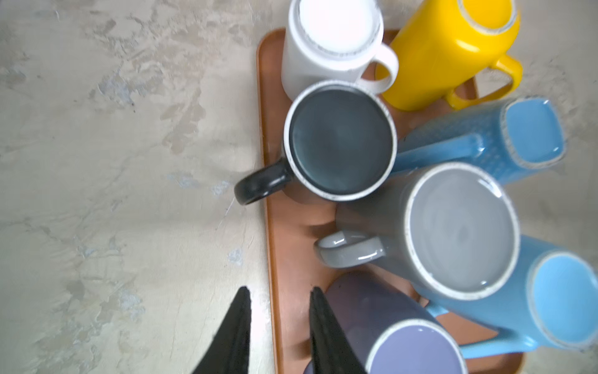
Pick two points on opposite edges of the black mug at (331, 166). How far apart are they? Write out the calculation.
True size ≈ 6.9 cm
Endpoints: (283, 132), (370, 193)
Size in the image = √((370 − 283)² + (193 − 132)²) = 106 px
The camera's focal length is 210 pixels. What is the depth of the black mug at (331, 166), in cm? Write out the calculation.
Distance from the camera = focal length × true size / size in the image = 210 × 6.9 / 106 = 13.7 cm
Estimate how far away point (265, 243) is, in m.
0.225
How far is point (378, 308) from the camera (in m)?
0.160
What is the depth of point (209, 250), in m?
0.219
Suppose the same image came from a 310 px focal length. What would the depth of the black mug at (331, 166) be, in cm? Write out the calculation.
Distance from the camera = focal length × true size / size in the image = 310 × 6.9 / 106 = 20.2 cm
